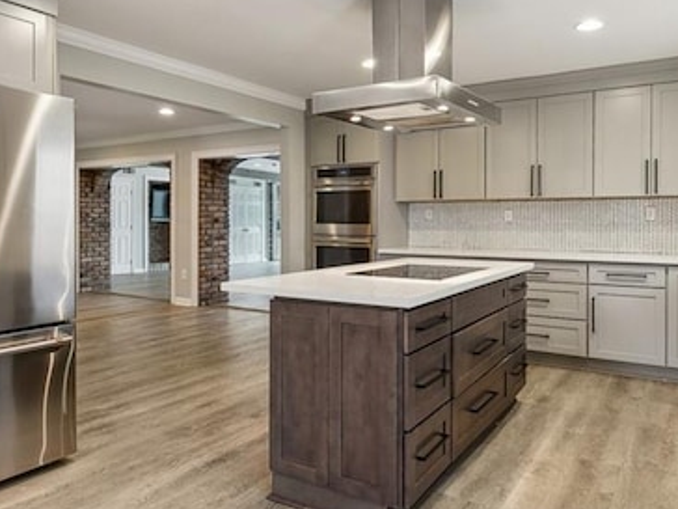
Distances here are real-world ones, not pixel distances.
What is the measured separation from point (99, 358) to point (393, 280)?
333cm

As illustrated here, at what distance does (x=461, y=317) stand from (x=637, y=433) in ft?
4.67

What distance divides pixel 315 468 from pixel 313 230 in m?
3.74

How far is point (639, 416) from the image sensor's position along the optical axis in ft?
11.6

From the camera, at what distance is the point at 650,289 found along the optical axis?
4226 millimetres

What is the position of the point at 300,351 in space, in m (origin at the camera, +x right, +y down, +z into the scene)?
(-0.16, 0.40, 2.42)

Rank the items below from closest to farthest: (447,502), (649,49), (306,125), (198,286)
(447,502) < (649,49) < (306,125) < (198,286)

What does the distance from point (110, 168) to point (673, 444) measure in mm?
8617

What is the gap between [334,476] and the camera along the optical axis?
2.36 metres

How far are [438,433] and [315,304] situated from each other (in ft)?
2.48

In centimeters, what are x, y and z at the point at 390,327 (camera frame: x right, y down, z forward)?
(19, 27, 219)

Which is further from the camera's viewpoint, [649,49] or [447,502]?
[649,49]

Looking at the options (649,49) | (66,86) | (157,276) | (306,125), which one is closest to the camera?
(649,49)

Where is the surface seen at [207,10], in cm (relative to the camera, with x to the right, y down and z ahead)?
(-78, -144, 330)

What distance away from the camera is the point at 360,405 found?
2.28 meters

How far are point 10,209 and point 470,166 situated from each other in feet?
12.7

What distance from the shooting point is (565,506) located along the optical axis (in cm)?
246

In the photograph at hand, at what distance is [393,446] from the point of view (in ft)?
7.25

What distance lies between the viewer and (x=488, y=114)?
3.11 m

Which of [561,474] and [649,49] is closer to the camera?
[561,474]

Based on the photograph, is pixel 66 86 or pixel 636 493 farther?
pixel 66 86

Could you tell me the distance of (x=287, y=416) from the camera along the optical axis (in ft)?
8.13

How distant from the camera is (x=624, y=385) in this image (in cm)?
420
